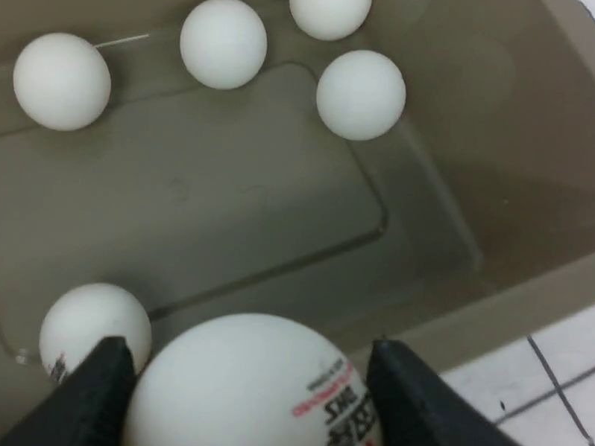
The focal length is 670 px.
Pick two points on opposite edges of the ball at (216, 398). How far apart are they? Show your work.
True size ≈ 3.4 cm
Opposite edges: (132, 398), (370, 398)
Apparent size = 370 - 132 = 238 px
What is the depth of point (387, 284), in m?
0.293
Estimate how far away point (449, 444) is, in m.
0.082
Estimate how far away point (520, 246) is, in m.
0.281
